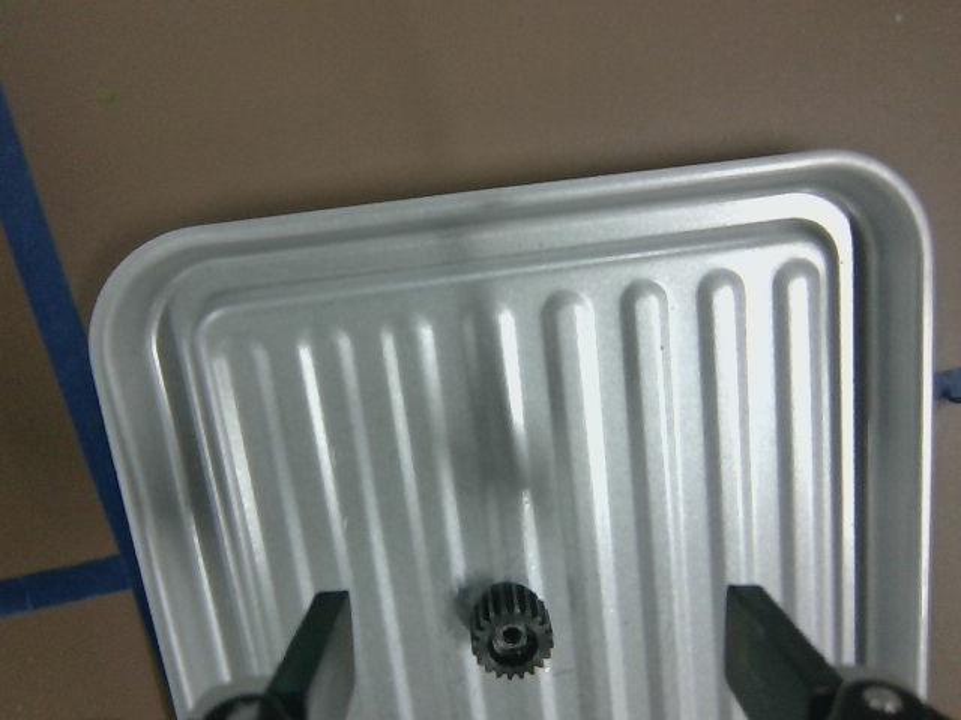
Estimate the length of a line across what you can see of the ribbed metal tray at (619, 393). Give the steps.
Real size ≈ 20.9 cm
Opposite edges: (128, 508), (929, 417)
Size in the image = √((929 − 128)² + (508 − 417)²) = 806 px
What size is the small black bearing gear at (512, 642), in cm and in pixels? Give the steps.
Real size ≈ 2.4 cm
Opposite edges: (507, 582), (515, 676)
Size in the image = √((515 − 507)² + (676 − 582)²) = 94 px
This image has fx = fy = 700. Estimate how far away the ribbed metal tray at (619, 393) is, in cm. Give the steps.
Depth = focal length × real size / size in the image = 700 × 20.9 / 806 = 18.2 cm
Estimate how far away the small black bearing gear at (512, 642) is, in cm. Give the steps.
Depth = focal length × real size / size in the image = 700 × 2.4 / 94 = 17.9 cm
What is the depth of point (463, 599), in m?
0.191
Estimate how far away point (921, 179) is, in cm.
18.5
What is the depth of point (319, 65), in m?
0.163
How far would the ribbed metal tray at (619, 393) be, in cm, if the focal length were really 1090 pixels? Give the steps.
Depth = focal length × real size / size in the image = 1090 × 20.9 / 806 = 28.3 cm
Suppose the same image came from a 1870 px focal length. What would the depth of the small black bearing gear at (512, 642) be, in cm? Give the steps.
Depth = focal length × real size / size in the image = 1870 × 2.4 / 94 = 47.7 cm
